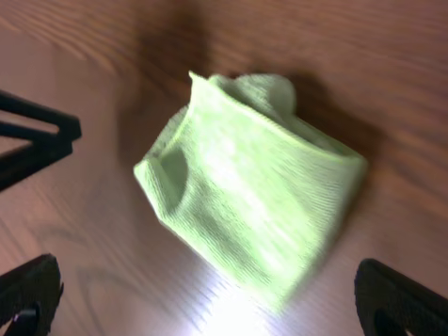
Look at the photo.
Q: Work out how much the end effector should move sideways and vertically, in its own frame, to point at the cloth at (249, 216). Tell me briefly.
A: Shift 31 mm right and 50 mm down.
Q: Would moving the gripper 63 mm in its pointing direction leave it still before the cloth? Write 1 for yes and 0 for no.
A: 1
